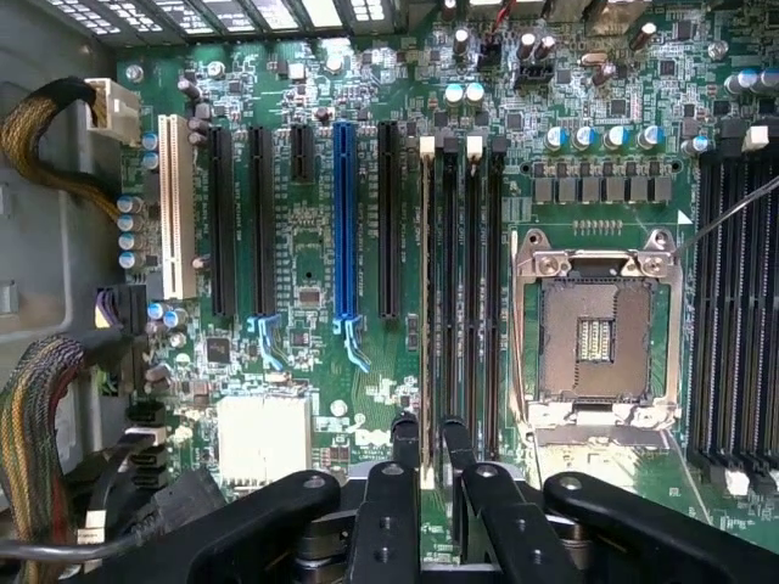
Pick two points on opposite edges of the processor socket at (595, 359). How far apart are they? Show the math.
True span ~ 8.2 cm
Endpoints: (595, 426), (597, 250)
Span in pixels = sqrt((597 - 595)**2 + (426 - 250)**2) = 176 px
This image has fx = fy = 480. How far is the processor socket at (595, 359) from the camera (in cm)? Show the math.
Depth = focal length * true span / span in pixels = 480 * 8.2 / 176 = 22.4 cm
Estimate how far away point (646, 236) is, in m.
0.218
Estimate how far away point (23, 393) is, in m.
0.162
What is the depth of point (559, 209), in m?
0.221
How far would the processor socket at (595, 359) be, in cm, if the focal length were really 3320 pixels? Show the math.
Depth = focal length * true span / span in pixels = 3320 * 8.2 / 176 = 154.7 cm
